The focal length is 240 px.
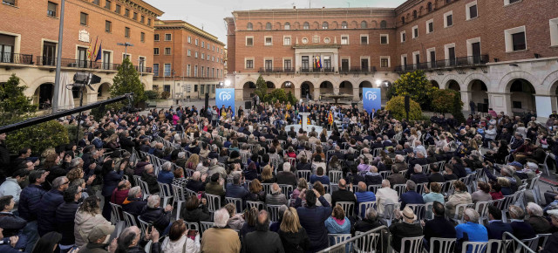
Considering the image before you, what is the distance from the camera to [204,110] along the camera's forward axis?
17.0m

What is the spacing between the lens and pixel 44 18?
827 inches

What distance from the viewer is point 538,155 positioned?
7633 mm

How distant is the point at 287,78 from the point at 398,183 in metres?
33.2

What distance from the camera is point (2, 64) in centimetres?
1753

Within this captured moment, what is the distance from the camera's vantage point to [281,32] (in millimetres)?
37844

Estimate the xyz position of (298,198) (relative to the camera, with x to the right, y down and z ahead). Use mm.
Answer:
(354, 1299, 4379)

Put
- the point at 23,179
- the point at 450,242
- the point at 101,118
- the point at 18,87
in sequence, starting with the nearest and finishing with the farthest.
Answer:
the point at 450,242 → the point at 23,179 → the point at 18,87 → the point at 101,118

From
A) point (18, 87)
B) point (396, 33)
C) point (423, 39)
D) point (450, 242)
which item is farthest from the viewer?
point (396, 33)

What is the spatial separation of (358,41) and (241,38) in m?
18.3

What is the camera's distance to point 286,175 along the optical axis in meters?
5.69

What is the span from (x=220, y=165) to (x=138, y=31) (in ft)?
106

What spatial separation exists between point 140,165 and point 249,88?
3631cm

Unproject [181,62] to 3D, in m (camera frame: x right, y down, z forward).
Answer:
(-16.72, -11.02, 41.72)

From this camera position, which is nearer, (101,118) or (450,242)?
(450,242)

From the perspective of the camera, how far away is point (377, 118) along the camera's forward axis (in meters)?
16.3

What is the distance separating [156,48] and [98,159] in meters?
41.9

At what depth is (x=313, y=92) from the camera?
39.8m

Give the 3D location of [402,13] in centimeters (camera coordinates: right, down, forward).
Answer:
(1760, -1610, 3459)

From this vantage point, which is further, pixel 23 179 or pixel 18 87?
pixel 18 87

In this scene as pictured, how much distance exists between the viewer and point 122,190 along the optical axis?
448cm

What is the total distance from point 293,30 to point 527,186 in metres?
36.1

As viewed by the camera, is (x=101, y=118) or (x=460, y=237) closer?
(x=460, y=237)
